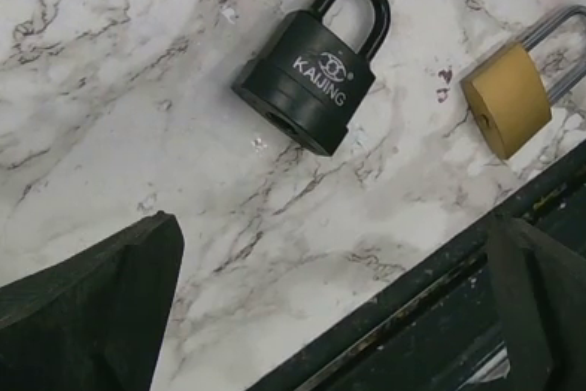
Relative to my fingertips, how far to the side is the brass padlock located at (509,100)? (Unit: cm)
The lateral offset of the brass padlock located at (509,100) from the gripper fingertips is 9.5cm to the right.
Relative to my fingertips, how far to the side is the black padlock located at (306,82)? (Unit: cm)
The lateral offset of the black padlock located at (306,82) from the gripper fingertips is 1.8cm to the left.
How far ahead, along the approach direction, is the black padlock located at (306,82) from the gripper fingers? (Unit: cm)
Only counting the approach direction, the black padlock located at (306,82) is forward of the fingertip plane by 11.8cm.
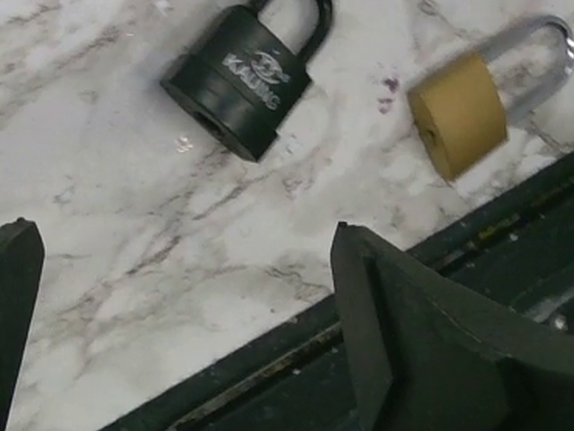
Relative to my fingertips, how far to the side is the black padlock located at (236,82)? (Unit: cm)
The lateral offset of the black padlock located at (236,82) from the gripper fingertips is 1.7cm to the right.
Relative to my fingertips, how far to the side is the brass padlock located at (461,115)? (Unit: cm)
The lateral offset of the brass padlock located at (461,115) from the gripper fingertips is 13.9cm to the right.
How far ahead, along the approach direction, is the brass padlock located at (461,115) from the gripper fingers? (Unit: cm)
Only counting the approach direction, the brass padlock located at (461,115) is forward of the fingertip plane by 14.4cm.
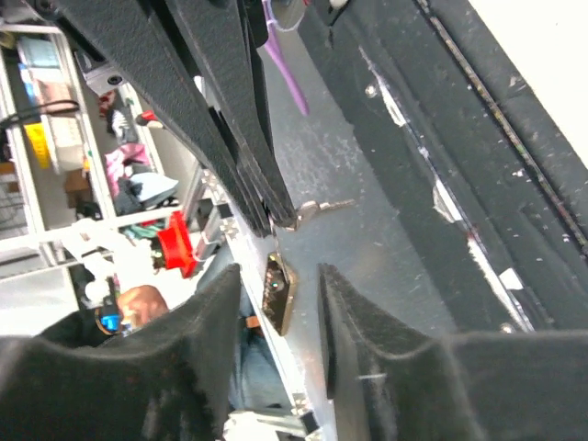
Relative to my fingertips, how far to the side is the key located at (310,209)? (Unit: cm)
The lateral offset of the key located at (310,209) from the gripper fingertips is 1.2cm to the right.
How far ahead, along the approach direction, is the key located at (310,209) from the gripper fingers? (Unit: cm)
Only counting the approach direction, the key located at (310,209) is forward of the fingertip plane by 2.4cm.
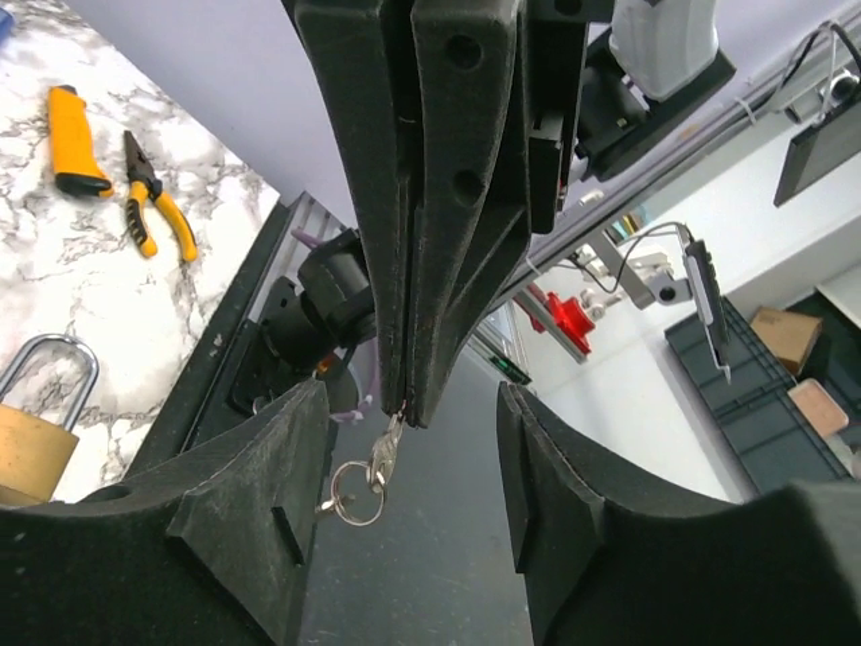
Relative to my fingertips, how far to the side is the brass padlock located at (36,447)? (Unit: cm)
The lateral offset of the brass padlock located at (36,447) from the gripper fingertips is 21.5cm to the left.
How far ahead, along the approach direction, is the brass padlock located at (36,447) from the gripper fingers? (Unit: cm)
Only counting the approach direction, the brass padlock located at (36,447) is forward of the fingertip plane by 5.5cm.
